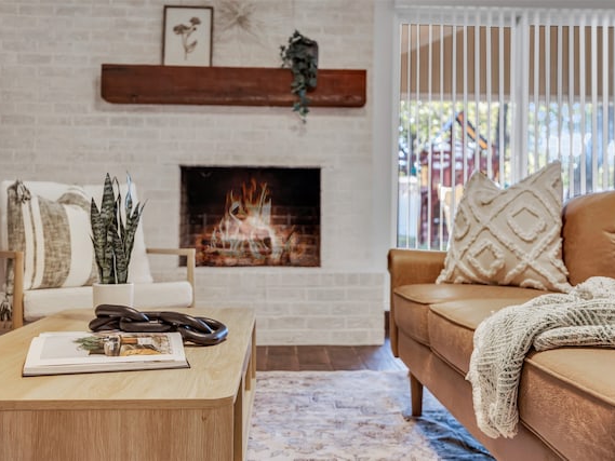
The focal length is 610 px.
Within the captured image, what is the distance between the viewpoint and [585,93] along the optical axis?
14.8 ft

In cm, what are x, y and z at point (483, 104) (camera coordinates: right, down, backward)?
(131, -94, -449)

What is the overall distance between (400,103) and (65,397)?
12.7ft

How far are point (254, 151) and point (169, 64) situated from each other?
32.4 inches

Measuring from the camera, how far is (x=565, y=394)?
101cm

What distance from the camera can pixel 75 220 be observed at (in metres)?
3.05

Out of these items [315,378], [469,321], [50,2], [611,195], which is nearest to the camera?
[469,321]

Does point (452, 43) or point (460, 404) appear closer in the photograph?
point (460, 404)

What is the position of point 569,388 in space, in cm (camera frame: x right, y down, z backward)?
(43, 26, -100)

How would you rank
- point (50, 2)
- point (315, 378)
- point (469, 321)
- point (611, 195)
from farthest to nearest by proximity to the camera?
point (50, 2), point (315, 378), point (611, 195), point (469, 321)

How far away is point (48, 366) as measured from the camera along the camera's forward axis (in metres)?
1.13

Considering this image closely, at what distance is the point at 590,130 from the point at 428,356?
3.29 m

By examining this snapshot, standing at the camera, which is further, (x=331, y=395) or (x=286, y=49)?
(x=286, y=49)

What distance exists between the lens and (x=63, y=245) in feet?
9.74

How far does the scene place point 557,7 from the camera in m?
4.37

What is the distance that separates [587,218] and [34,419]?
6.71 ft

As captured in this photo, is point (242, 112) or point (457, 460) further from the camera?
point (242, 112)

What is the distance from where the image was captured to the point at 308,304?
3860 millimetres

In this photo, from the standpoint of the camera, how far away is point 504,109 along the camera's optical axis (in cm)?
451

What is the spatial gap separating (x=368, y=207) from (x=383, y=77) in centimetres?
94

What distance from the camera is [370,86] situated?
4.18 metres

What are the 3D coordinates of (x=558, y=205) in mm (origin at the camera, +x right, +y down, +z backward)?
(1021, -101, -2450)

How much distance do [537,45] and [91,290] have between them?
356 centimetres
